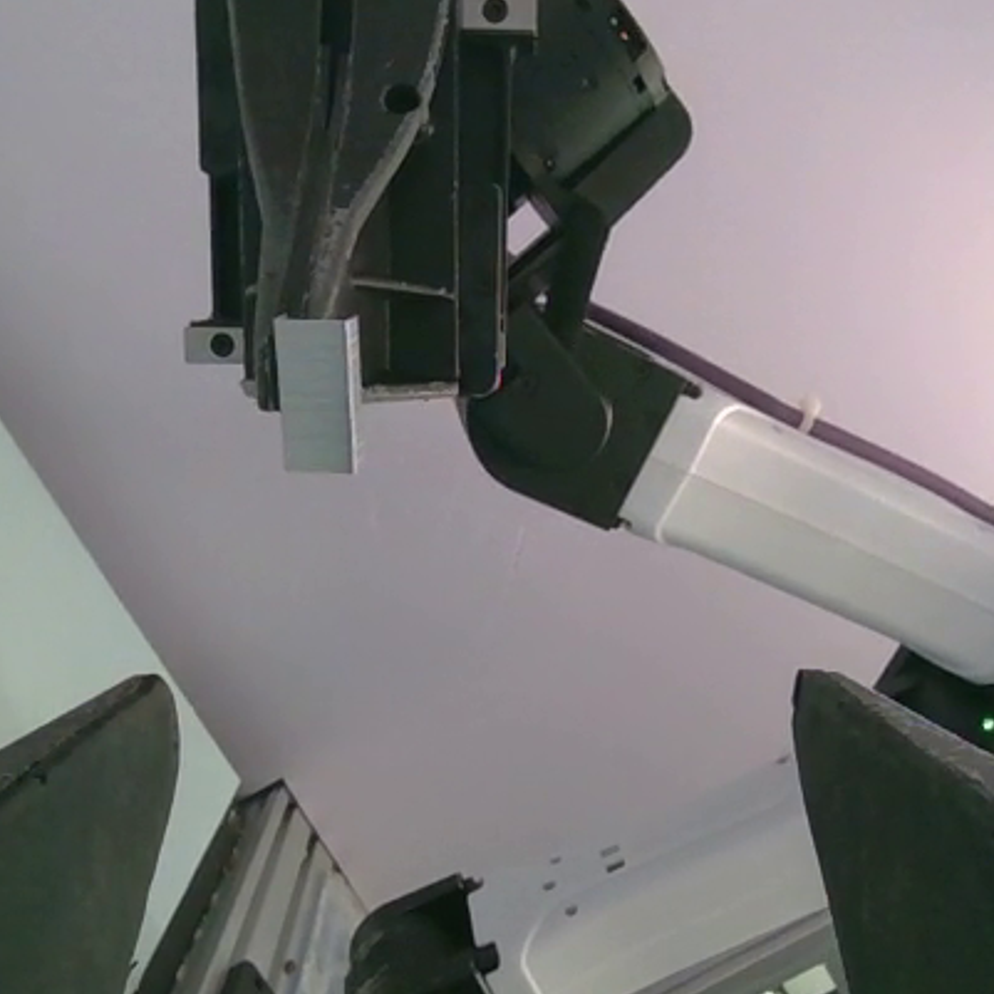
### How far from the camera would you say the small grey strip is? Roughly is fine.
Roughly 0.18 meters

